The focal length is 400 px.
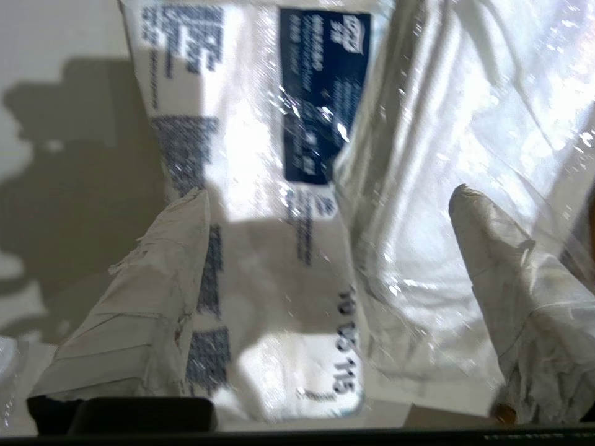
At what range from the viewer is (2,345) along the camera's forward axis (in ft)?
1.13

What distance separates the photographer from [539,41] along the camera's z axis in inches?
9.31

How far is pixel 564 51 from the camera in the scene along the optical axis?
243 mm

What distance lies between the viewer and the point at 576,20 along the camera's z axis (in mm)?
241

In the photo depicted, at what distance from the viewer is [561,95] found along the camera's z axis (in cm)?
24.7
